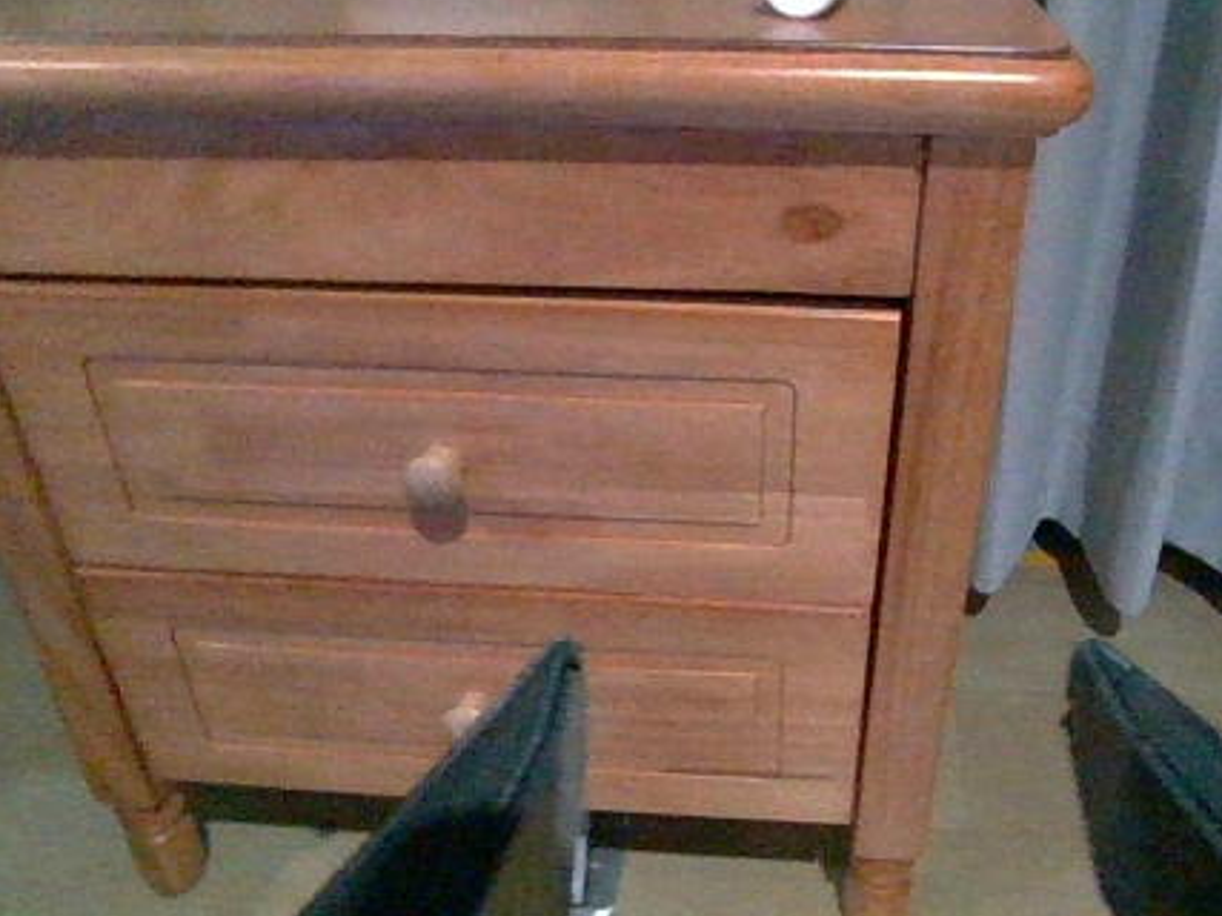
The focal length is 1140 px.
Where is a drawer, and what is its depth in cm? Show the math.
Pixel: (445, 445)
Edges: (17, 415), (886, 459)
Size in the image = √((886 − 17)² + (459 − 415)²) = 870 px
Real size ≈ 38.2 cm
Depth = focal length × real size / size in the image = 1140 × 38.2 / 870 = 50.1 cm
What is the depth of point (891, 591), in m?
0.51
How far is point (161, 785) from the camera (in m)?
0.64
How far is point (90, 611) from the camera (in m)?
0.56
